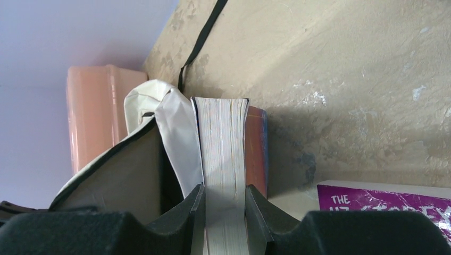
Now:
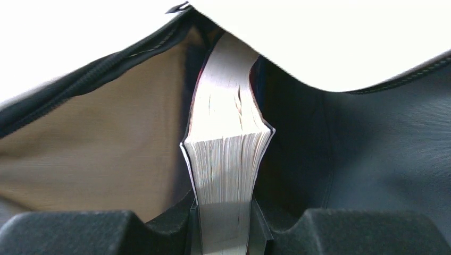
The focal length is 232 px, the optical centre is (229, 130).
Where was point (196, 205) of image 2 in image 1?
on the gripper
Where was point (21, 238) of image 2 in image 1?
on the gripper
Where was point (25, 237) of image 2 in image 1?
on the gripper
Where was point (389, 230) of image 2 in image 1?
on the gripper
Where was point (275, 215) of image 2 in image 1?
on the gripper
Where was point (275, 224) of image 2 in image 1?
on the gripper
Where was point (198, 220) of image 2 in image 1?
on the gripper
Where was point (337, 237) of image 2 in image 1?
on the gripper
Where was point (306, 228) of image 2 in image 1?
on the gripper
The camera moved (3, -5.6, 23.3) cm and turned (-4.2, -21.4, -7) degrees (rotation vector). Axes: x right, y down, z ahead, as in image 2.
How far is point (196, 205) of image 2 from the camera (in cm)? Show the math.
Match in image 1: it moves with the camera, so can't triangulate
Depth by eye ≈ 10.0 cm
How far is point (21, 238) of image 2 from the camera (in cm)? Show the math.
Match in image 1: it moves with the camera, so can't triangulate
Depth by eye ≈ 3.1 cm
